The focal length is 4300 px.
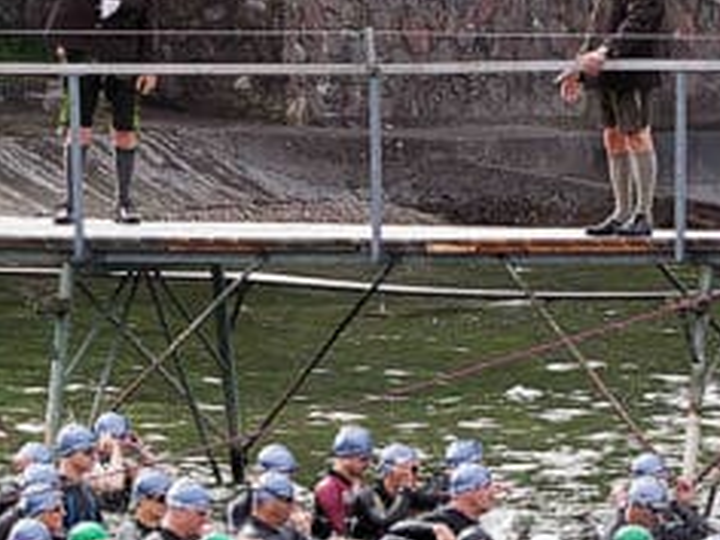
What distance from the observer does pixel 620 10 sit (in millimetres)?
30883

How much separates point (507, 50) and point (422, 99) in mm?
2022

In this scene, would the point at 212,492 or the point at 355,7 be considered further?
the point at 355,7

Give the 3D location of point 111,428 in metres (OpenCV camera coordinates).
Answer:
(-1.90, 1.21, 32.96)

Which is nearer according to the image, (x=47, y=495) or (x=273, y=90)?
(x=47, y=495)

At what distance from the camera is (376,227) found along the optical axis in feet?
103

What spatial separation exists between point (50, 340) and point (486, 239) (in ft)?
39.0

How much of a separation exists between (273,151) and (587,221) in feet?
13.2

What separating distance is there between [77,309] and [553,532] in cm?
1334

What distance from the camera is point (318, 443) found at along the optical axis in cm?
3726

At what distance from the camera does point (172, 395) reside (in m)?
40.2

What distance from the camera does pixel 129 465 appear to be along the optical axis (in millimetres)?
32876

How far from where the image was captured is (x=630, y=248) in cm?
3122

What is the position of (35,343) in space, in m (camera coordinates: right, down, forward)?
(-3.22, 0.73, 42.63)

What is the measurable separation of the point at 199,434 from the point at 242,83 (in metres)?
20.3

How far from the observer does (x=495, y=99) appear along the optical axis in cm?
5838

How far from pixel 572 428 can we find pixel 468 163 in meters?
15.7

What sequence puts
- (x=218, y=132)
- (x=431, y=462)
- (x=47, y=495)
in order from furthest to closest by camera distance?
(x=218, y=132)
(x=431, y=462)
(x=47, y=495)

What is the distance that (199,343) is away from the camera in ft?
141

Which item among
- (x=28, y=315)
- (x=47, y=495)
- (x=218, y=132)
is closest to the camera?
(x=47, y=495)

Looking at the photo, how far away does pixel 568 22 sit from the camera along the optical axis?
195 feet

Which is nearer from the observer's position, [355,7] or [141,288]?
[141,288]

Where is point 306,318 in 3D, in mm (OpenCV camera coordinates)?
(-558, 510, 44958)
